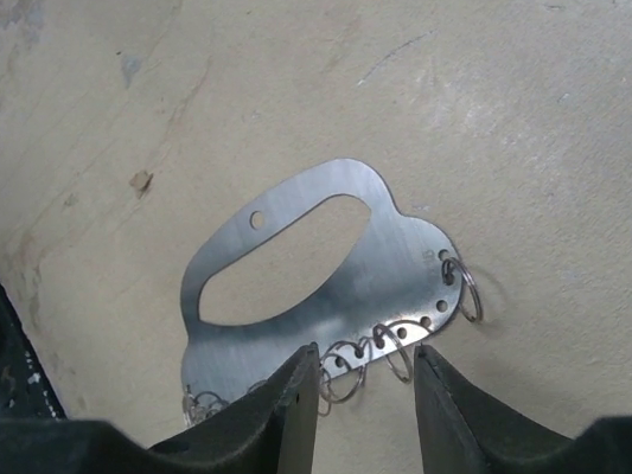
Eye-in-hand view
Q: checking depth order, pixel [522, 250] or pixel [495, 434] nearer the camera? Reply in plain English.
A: When pixel [522, 250] and pixel [495, 434] are compared by distance to the camera, the closer is pixel [495, 434].
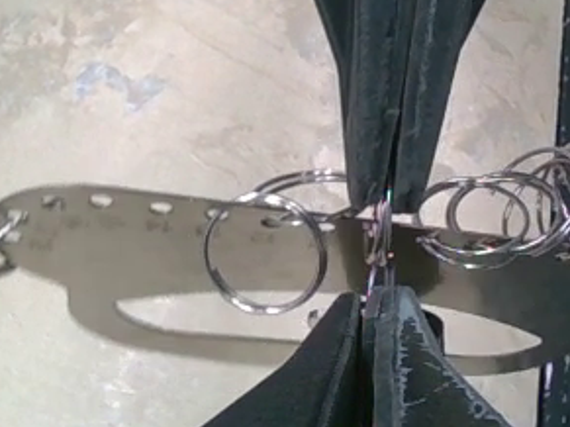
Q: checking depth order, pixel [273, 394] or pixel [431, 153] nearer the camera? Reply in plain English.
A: When pixel [273, 394] and pixel [431, 153] are compared by distance to the camera, the closer is pixel [273, 394].
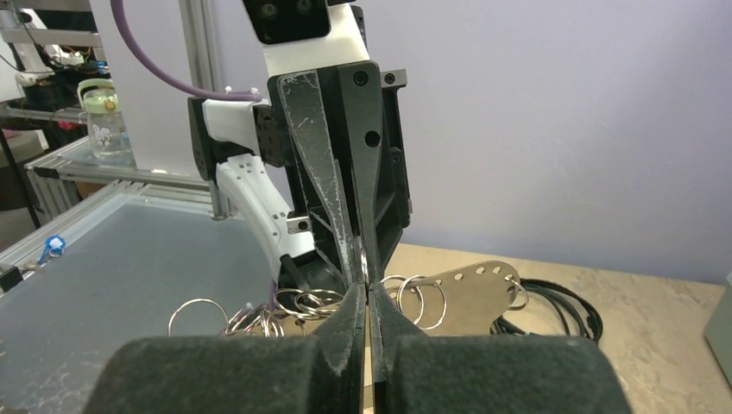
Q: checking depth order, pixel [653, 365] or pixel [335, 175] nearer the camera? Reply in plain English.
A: When pixel [653, 365] and pixel [335, 175] are compared by distance to the camera, the closer is pixel [335, 175].
